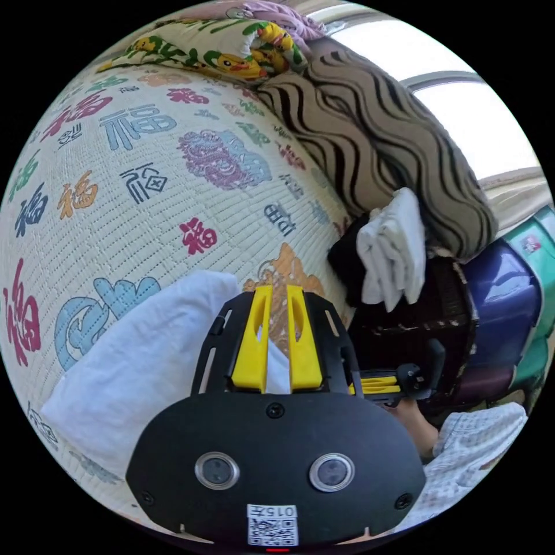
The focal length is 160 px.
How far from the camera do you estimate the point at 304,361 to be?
0.068 meters

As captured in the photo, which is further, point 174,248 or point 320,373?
point 174,248

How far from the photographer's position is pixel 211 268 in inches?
6.21

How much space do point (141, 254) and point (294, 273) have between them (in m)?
0.191

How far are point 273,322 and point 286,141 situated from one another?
45.3cm

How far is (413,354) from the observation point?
33.8 centimetres

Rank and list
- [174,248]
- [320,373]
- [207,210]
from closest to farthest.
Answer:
[320,373] → [174,248] → [207,210]

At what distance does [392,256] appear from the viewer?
0.198 metres

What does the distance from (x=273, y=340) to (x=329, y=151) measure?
0.509 meters

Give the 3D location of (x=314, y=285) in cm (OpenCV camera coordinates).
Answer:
(5.7, 0.4, 26.0)

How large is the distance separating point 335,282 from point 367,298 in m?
0.071

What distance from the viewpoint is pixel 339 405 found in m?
0.045

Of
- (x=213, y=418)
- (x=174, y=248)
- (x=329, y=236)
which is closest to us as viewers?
(x=213, y=418)

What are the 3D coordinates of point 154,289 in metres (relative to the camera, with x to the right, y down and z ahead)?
(-0.111, 0.005, 0.117)

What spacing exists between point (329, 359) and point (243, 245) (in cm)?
15.9

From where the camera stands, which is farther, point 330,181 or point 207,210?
point 330,181

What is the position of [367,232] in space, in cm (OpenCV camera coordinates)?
(12.9, -7.5, 21.1)

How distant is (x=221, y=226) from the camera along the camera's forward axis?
173 millimetres

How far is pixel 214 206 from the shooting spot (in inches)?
6.69

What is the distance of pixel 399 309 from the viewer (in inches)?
13.96

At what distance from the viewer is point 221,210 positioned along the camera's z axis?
17.6cm

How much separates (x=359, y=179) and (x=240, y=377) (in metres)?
0.529

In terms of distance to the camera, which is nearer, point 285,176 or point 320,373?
point 320,373
